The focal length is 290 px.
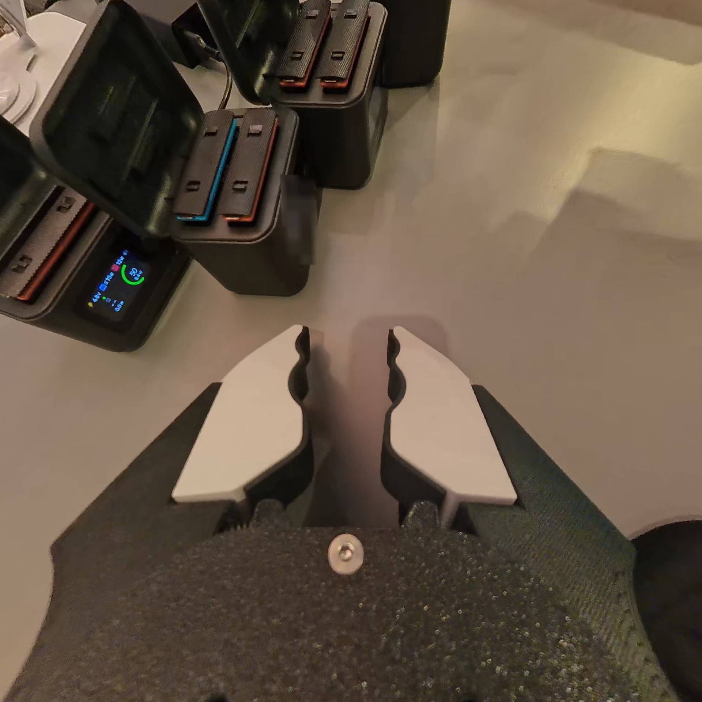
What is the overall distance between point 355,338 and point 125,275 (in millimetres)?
115

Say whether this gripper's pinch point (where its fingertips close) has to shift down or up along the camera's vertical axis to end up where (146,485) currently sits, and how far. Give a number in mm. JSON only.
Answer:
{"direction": "down", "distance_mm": 38}

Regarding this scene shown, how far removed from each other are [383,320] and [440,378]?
2.54 inches

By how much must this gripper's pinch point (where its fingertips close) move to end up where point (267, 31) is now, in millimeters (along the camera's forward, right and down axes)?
(3, -40, -150)

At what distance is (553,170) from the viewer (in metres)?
0.168

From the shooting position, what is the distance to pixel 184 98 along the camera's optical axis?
13.6cm

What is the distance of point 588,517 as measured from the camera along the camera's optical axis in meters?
0.059

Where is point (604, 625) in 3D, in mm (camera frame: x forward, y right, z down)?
(45, 39, 42)

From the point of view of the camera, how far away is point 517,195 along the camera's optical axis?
166 mm

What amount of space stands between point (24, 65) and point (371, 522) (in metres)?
0.443

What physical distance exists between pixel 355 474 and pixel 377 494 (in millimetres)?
13

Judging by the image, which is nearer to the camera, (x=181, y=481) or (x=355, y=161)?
(x=181, y=481)

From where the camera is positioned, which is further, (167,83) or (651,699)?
(167,83)

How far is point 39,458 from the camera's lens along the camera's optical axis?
0.152 metres

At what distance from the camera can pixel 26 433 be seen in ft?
0.513

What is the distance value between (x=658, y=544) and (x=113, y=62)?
26.4cm

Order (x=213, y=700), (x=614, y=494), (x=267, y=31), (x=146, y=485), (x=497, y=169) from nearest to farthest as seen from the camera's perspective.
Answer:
(x=213, y=700), (x=146, y=485), (x=614, y=494), (x=267, y=31), (x=497, y=169)

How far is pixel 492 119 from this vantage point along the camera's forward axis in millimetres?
184

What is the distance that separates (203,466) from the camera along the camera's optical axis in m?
0.067

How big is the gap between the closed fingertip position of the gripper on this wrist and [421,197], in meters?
0.096

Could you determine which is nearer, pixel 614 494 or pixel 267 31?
pixel 614 494

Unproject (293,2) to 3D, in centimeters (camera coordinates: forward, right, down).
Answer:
(15.5, -3.0, -18.4)

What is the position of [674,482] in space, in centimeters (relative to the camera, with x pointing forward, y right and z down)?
(11.7, 12.9, 5.2)

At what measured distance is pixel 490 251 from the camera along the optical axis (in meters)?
0.158

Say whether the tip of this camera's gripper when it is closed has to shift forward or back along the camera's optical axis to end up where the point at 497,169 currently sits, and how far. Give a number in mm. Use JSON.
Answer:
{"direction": "forward", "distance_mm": 29}

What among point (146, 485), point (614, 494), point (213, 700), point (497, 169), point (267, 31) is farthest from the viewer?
point (497, 169)

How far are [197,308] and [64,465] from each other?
102 millimetres
